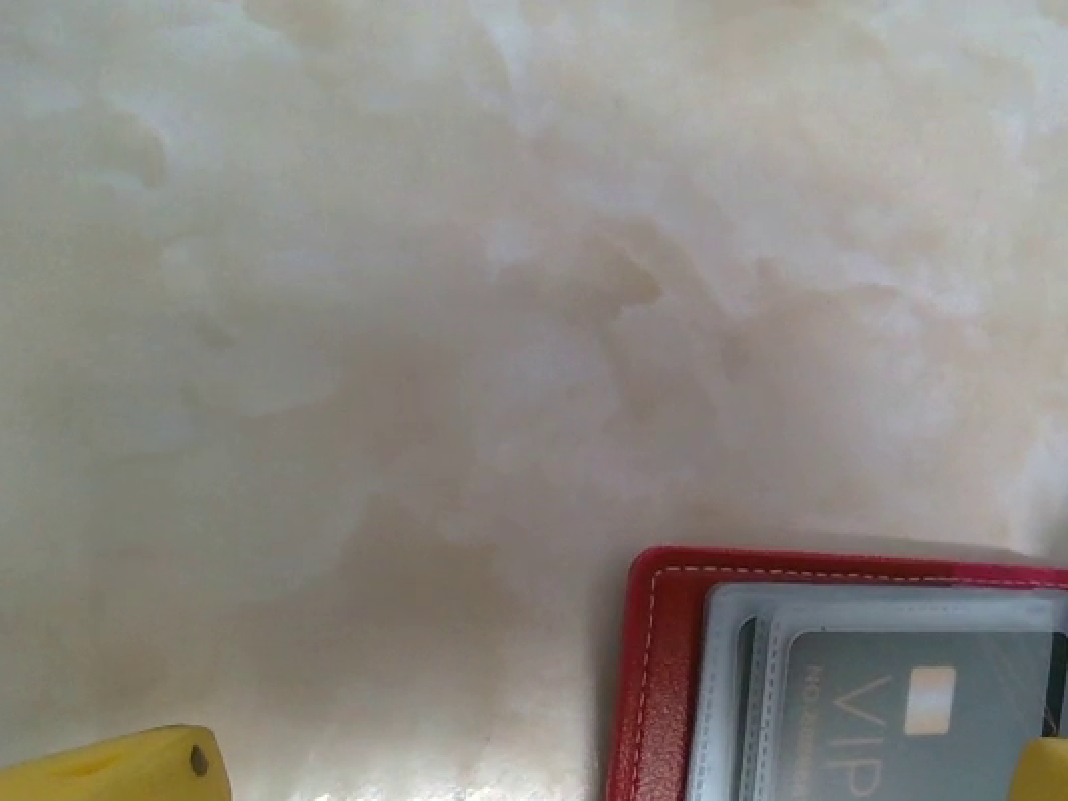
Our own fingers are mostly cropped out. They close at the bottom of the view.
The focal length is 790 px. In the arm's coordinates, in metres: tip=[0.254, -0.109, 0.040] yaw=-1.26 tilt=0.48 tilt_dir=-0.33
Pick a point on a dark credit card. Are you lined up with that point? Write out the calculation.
Dark credit card: pixel (896, 789)
Going straight down, the gripper lands at: (559, 692)
Gap right in the image ≈ 0.051 m
Gap up in the image ≈ -0.017 m
Image right, in the arm's axes = (cos(yaw), sin(yaw)) = (cos(-1.26), sin(-1.26)) = (0.306, -0.952)
Image up, in the arm's axes = (-sin(yaw), cos(yaw)) = (0.952, 0.306)
Move = gap right × image right + gap up × image up = 0.051 × (0.306, -0.952) + (-0.017) × (0.952, 0.306) = (-0.001, -0.054) m
Goal = tip + move = (0.254, -0.109) + (-0.001, -0.054) = (0.253, -0.163) m
Distance to move = √((-0.001)² + (-0.054)²) = 0.054 m
Lined up (within 0.02 m)? 0.054 ≥ 0.02, so no
